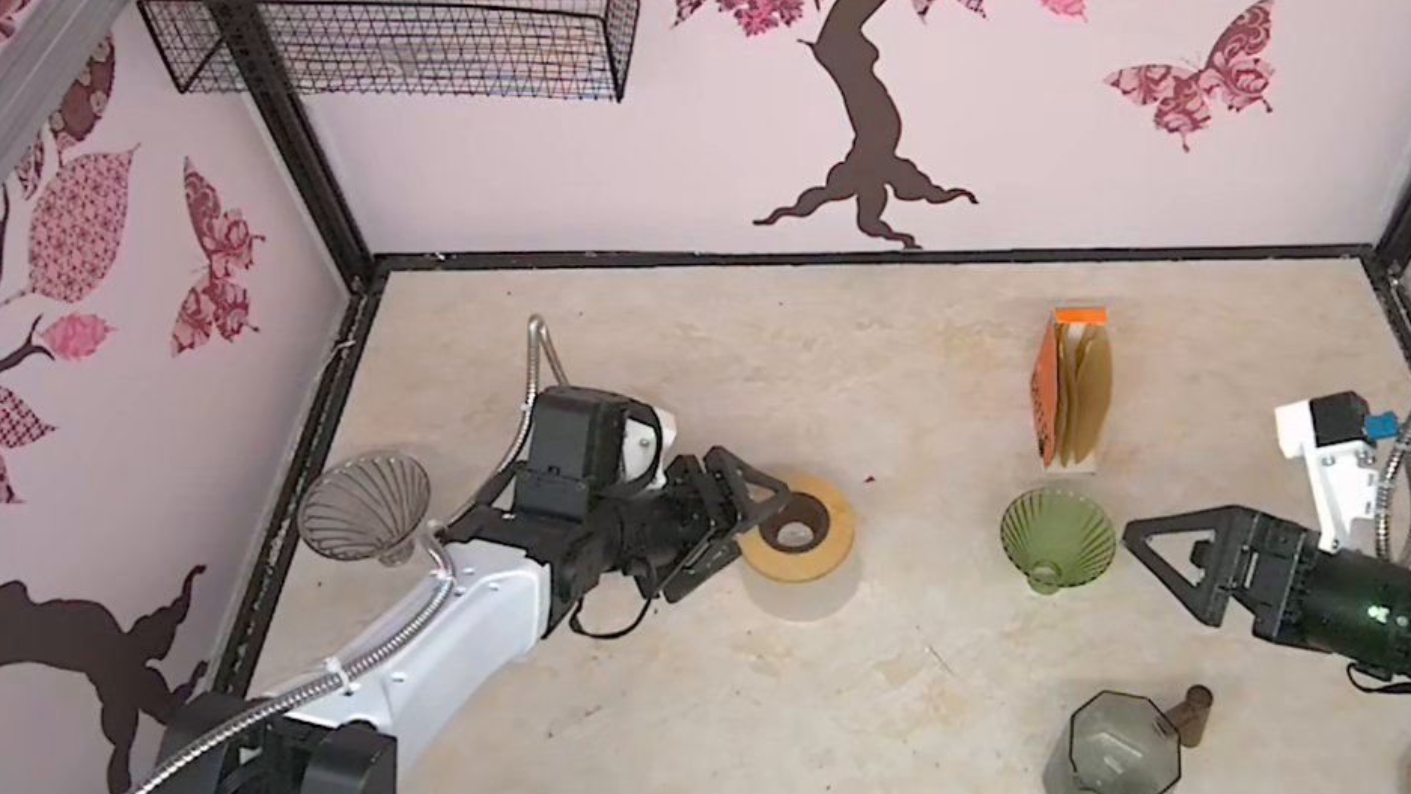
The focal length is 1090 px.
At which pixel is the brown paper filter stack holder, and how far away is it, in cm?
(1074, 359), 104.5 cm
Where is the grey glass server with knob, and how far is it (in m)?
(1115, 766), 0.920 m
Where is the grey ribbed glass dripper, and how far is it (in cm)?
(357, 509), 96.8 cm
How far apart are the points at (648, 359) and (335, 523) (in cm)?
34.1
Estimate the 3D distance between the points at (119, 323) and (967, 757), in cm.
75.1
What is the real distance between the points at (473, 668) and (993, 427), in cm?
63.2
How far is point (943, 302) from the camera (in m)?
1.199
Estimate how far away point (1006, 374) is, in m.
1.132
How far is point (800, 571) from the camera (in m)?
0.883
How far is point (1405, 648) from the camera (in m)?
0.568
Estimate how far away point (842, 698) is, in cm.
91.2
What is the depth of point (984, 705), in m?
0.912
